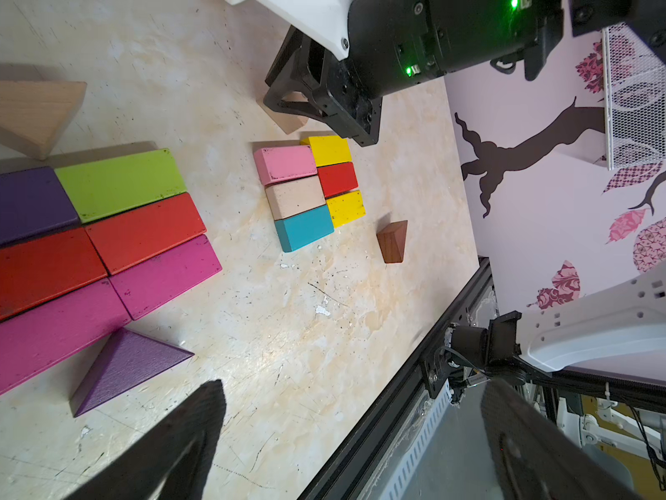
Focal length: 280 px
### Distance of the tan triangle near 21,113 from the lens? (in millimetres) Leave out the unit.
132

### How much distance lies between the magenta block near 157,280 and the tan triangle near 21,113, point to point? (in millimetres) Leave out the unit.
98

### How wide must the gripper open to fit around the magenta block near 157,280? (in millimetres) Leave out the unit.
28

